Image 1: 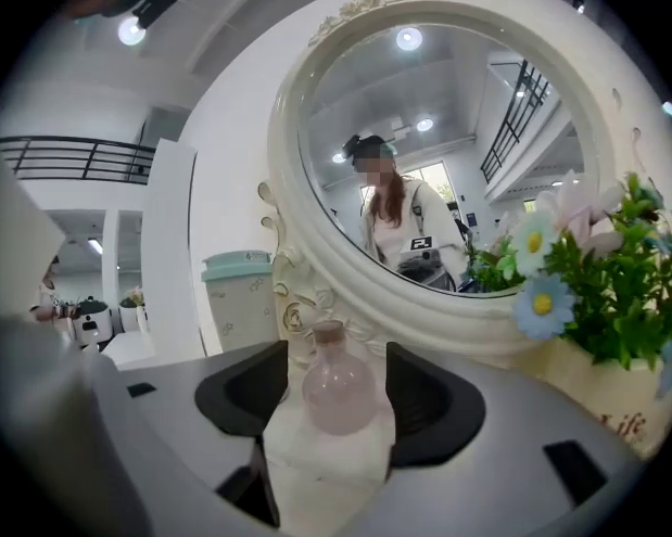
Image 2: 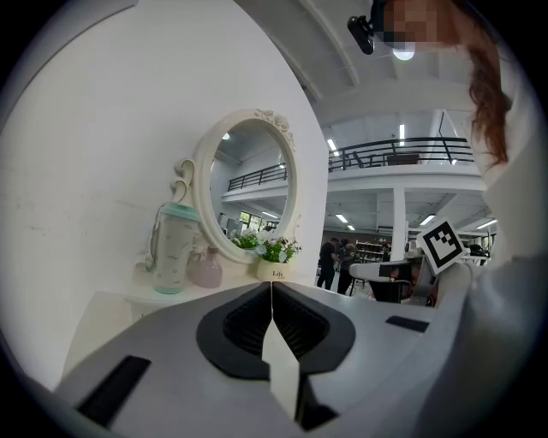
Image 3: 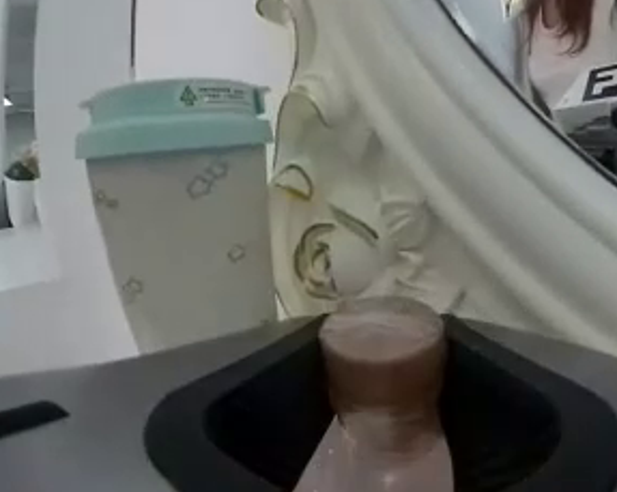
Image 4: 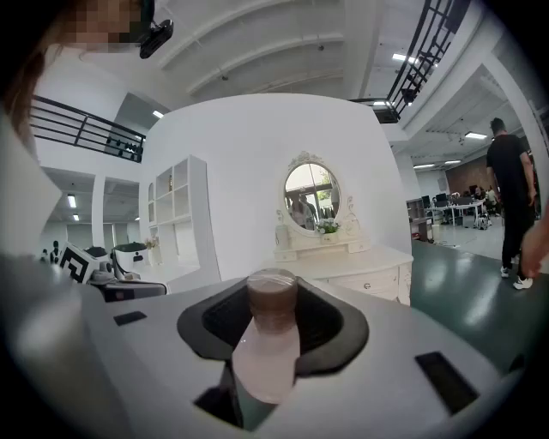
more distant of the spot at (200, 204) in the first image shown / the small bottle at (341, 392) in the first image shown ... the spot at (200, 204) in the first image shown
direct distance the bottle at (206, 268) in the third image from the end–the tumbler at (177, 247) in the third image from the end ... 122 millimeters
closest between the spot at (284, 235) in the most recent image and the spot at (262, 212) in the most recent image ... the spot at (284, 235) in the most recent image
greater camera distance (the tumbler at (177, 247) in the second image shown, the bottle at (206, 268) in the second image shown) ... the bottle
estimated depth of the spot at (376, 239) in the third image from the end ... 4468 millimeters
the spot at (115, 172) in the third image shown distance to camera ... 119 millimeters
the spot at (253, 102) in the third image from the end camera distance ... 451 millimeters
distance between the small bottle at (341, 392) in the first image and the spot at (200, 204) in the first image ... 761 millimeters
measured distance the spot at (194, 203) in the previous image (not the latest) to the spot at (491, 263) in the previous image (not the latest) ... 115 millimeters
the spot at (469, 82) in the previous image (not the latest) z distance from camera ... 98 millimeters
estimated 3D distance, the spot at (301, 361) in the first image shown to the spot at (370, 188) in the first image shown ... 247 millimeters
